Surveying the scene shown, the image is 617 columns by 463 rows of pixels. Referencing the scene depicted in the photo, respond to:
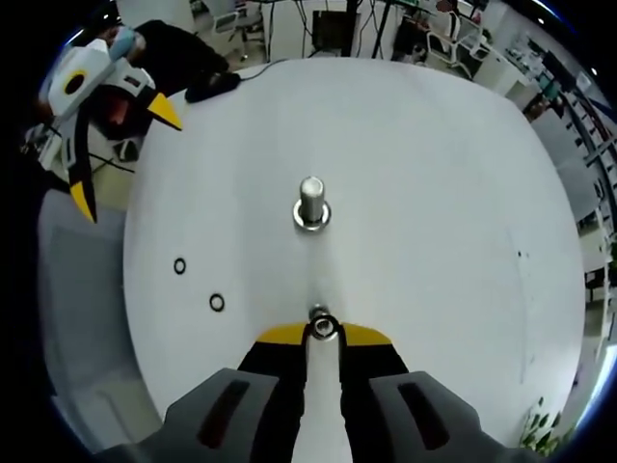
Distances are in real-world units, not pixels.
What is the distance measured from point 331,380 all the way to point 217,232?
0.191m

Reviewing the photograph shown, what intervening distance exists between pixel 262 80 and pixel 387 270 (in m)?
0.362

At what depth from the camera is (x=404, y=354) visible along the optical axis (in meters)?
0.170

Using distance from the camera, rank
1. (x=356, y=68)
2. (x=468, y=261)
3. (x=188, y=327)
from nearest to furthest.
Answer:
(x=188, y=327)
(x=468, y=261)
(x=356, y=68)

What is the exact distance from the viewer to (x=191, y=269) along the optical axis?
0.190m

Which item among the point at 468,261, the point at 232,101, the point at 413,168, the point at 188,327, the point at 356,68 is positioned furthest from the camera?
the point at 356,68

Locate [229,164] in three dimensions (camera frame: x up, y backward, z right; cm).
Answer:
(8.8, -22.6, -10.5)

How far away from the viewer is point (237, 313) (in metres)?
0.180

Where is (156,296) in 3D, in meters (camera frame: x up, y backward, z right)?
(-0.071, -0.180, -0.187)

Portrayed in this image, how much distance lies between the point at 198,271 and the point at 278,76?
1.120 feet

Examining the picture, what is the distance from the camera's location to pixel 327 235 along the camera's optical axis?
20.4 cm

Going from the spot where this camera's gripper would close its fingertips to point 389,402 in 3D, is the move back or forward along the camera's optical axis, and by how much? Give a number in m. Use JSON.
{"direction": "back", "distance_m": 0.083}

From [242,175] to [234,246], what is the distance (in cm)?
8.5

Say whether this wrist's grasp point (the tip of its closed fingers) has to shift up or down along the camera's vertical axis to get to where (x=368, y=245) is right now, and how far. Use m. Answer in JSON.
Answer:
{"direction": "up", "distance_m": 0.052}

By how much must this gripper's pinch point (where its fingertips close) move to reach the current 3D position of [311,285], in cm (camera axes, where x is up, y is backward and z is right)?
(1.5, -6.4, -0.8)

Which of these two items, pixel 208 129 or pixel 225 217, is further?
pixel 208 129

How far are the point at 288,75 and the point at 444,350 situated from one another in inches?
18.59

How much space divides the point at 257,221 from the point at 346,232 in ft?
0.301

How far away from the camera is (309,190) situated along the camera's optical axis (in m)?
0.144

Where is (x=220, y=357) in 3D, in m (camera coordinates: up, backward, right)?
(-0.124, -0.166, -0.097)

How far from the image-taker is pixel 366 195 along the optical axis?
218 millimetres

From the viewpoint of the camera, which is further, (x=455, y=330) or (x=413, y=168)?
(x=413, y=168)

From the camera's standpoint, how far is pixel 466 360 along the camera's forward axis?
0.536ft

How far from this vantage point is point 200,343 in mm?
169

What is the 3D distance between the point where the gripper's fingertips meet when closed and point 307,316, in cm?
5.9

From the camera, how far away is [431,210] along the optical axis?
0.704 ft

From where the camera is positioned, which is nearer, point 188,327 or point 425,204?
point 188,327
